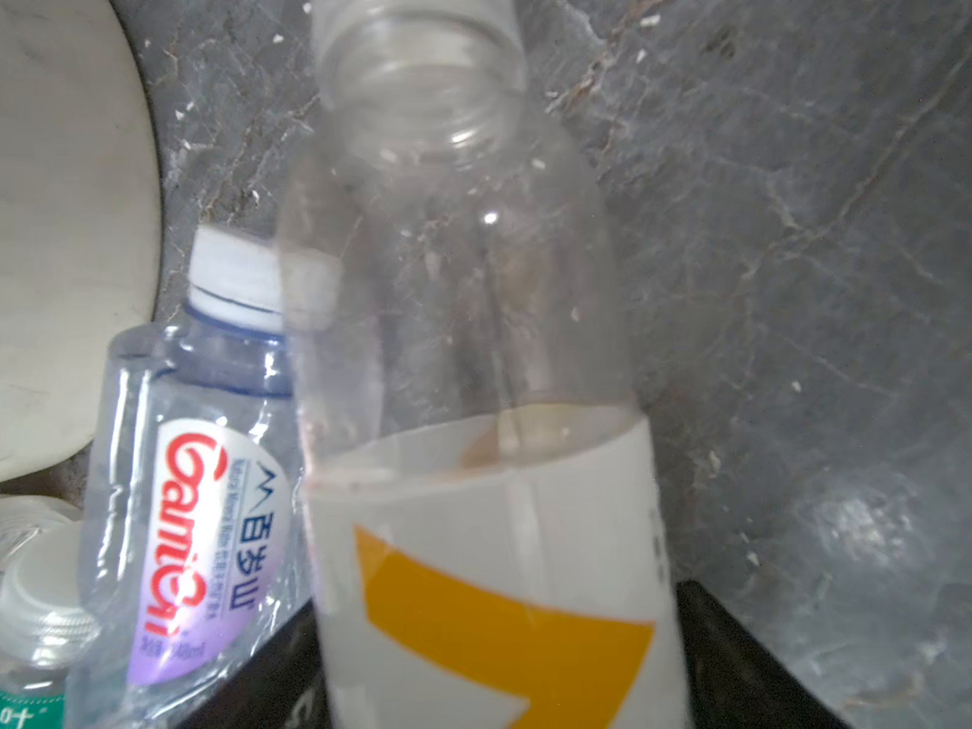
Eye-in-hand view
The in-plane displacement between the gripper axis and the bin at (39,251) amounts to 14 cm to the left and 6 cm up.
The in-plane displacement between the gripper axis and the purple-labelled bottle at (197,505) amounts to 7 cm to the left and 2 cm up.
